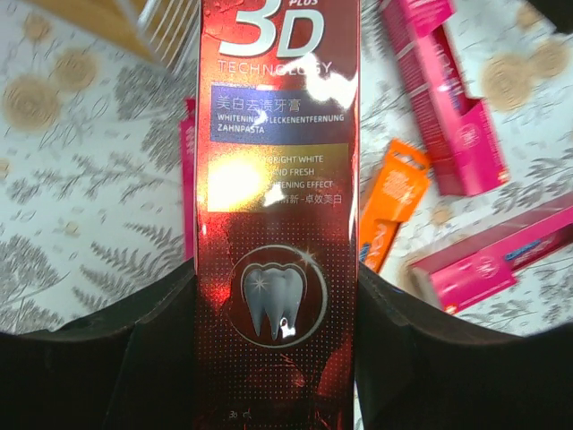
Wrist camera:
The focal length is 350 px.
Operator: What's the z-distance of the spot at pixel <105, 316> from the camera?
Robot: Looks like 8.0 cm.
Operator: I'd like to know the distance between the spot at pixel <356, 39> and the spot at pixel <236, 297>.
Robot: Just about 9.3 cm.
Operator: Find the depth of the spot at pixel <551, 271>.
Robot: 29.6 cm from the camera.
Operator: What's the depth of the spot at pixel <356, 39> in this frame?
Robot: Roughly 11.6 cm.
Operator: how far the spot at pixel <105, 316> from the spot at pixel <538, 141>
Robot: approx 33.8 cm
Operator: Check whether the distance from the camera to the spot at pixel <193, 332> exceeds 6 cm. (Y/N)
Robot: Y
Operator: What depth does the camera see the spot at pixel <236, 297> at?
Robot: Looks like 11.1 cm.
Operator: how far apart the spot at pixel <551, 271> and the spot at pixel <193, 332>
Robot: My estimate is 31.9 cm.
